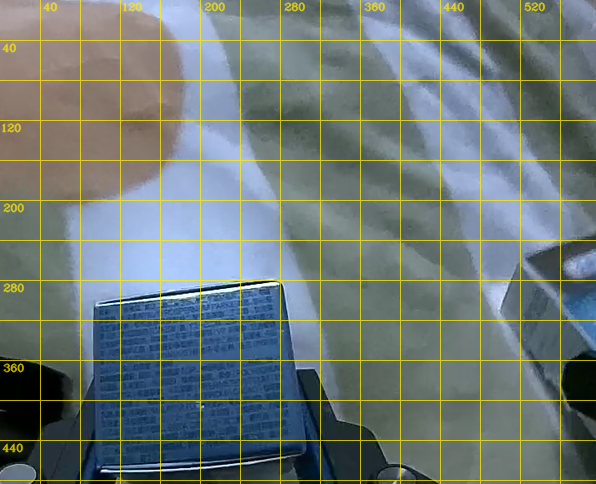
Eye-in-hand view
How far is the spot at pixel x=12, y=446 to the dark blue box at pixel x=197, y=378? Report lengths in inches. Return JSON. {"estimate_in": 2.5}
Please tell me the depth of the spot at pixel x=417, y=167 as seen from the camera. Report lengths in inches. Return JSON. {"estimate_in": 8.1}
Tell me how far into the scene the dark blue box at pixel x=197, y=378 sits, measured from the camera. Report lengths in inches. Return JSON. {"estimate_in": 3.5}
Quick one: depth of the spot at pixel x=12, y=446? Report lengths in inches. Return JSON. {"estimate_in": 4.3}
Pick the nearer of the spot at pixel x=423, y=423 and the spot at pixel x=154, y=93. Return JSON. {"estimate": "spot at pixel x=423, y=423"}
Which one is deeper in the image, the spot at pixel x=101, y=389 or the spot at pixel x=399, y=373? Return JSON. {"estimate": "spot at pixel x=399, y=373"}
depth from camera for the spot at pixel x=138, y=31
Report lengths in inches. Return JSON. {"estimate_in": 8.4}
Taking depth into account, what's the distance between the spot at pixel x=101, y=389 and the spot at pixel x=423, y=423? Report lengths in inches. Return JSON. {"estimate_in": 4.2}
